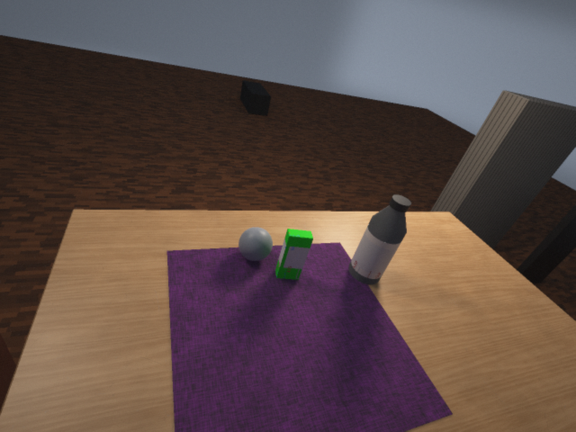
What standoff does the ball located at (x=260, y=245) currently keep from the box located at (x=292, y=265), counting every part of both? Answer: 19 millimetres
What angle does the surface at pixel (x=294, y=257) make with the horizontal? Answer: 90 degrees
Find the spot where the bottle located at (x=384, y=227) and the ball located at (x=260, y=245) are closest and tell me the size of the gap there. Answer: 147 millimetres
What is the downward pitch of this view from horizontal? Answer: 34 degrees
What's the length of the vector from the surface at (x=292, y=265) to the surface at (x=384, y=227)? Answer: 156 millimetres
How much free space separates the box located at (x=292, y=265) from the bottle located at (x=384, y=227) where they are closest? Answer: 101 millimetres
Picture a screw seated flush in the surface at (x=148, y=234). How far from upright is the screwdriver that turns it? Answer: 0 degrees
